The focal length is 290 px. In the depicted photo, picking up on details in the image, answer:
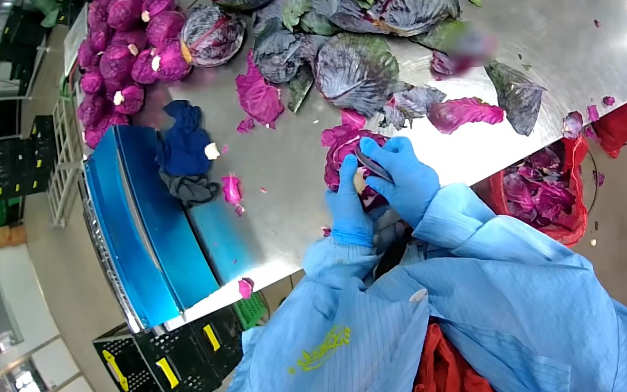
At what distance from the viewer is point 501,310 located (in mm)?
190

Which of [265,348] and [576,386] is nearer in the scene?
[576,386]

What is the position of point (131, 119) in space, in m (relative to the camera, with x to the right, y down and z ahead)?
(-0.592, -0.255, 0.787)

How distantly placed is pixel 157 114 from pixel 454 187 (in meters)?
0.79

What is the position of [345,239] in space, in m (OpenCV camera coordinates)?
(0.043, 0.059, 0.389)

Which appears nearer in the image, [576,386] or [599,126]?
[576,386]

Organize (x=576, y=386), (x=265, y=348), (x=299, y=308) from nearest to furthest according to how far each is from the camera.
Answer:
1. (x=576, y=386)
2. (x=265, y=348)
3. (x=299, y=308)

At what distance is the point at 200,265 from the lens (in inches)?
26.31

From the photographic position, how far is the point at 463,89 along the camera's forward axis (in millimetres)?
467

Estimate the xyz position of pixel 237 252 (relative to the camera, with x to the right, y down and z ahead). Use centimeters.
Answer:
(-18.6, 13.1, 68.0)

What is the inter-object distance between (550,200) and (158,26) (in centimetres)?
112.2

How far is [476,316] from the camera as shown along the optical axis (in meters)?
0.19

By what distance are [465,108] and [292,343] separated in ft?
1.54

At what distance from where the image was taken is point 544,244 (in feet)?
1.01

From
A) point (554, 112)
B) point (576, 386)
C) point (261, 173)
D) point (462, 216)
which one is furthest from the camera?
point (261, 173)

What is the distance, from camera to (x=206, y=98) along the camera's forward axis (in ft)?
2.22

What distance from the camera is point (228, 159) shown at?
65.9cm

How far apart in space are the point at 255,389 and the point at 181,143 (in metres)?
0.61

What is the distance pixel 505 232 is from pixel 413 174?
15.1cm

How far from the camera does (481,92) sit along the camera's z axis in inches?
17.82

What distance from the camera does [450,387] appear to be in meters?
0.15

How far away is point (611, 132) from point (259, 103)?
1.27 meters
